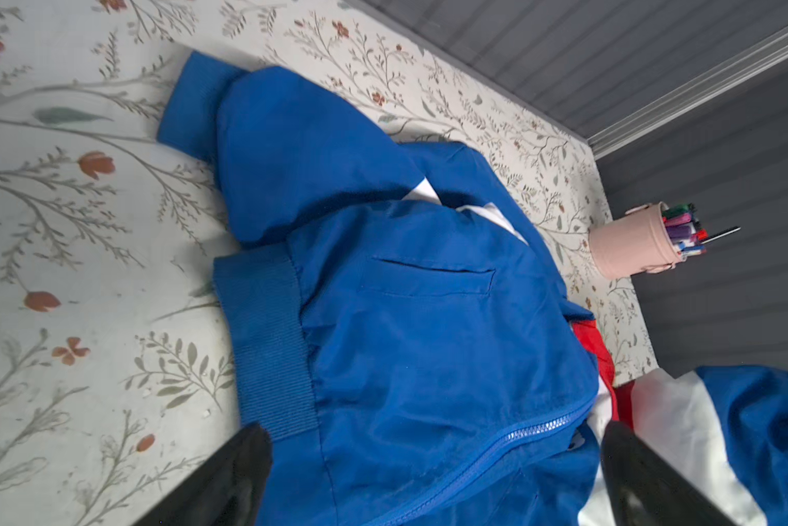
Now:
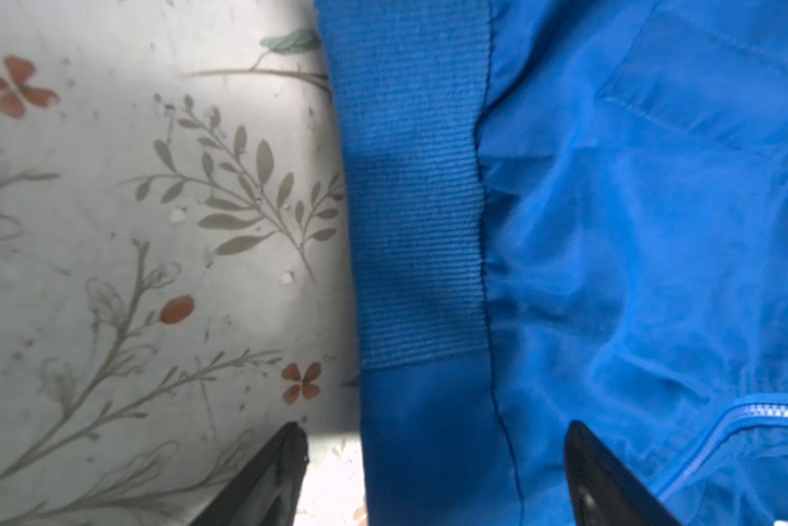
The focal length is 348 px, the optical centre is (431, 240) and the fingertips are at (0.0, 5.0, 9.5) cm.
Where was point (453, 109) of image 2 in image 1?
[286, 310]
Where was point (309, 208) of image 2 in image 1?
[218, 371]
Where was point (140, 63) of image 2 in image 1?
[128, 322]
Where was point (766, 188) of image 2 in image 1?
[477, 306]
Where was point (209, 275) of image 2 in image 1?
[162, 421]
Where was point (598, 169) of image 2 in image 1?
[368, 321]
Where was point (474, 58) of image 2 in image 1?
[292, 288]
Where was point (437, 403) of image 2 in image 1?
[289, 461]
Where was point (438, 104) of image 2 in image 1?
[278, 309]
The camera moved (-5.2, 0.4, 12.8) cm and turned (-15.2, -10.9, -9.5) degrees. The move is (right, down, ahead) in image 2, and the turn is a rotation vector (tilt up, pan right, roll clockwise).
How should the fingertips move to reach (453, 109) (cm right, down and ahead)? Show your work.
Match in image 1: (286, 310)
Lens distortion: small
Corrected for the turn = (286, 310) rotated by (15.2, 10.9, 9.5) degrees = (358, 198)
Parallax in x = 358 − 453 = -95 px
Pixels from centre = 358 − 431 = -73 px
Depth = (focal length × move right − pixels from centre × move ahead) / parallax = (348 × (-5.2) − (-73) × 12.8) / (-95) = (-1809.6 − (-934.4)) / (-95) = -875.2 / (-95) = 9.2 cm
Right of the camera ≈ 0.6 cm
Down from the camera ≈ -3.2 cm
Offset = (right, down, depth) − fingertips = (0.6, -3.2, 9.2) − (0.0, 5.0, 9.5) = (0.6, -8.2, -0.3) cm
Between the fingers? no
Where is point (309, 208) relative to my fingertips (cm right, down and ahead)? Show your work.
Match in image 1: (218, 371)
Lens distortion: small, but non-square pixels can throw off triangulation
Depth by eye ≈ 10.7 cm
Right of the camera = (x − centre x) × depth / focal length = (309 − 431) × 10.7 / 348 = -3.8 cm
Down from the camera = (y − centre y) × depth / focal length = (208 − 240) × 10.7 / 348 = -1.0 cm
Offset = (right, down, depth) − fingertips = (-3.8, -1.0, 10.7) − (0.0, 5.0, 9.5) = (-3.8, -6.0, 1.2) cm
Between the fingers? no
